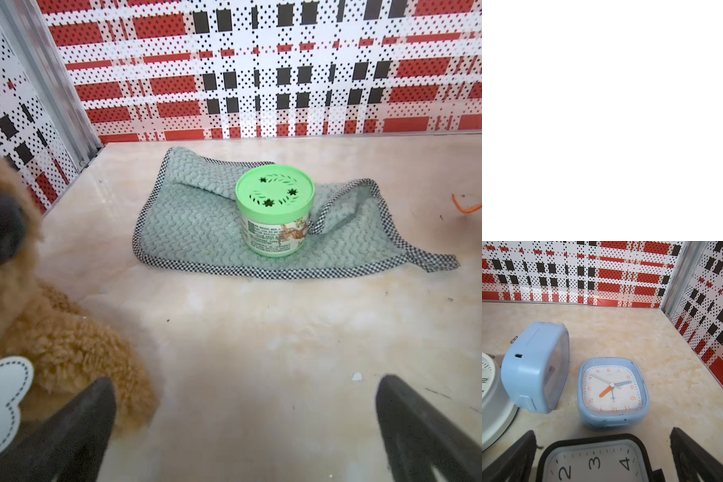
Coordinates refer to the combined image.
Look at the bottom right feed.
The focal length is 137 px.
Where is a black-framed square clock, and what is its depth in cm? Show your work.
Location: (594, 463)
Endpoints: (540, 459), (649, 459)
Apparent size = 649 − 540 = 109 px
Physical size ≈ 9.8 cm
Distance = focal length × physical size ÷ apparent size = 137 × 9.8 ÷ 109 = 12.3 cm
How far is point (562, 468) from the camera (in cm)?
11.9
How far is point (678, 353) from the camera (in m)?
0.293
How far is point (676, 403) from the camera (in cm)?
21.2
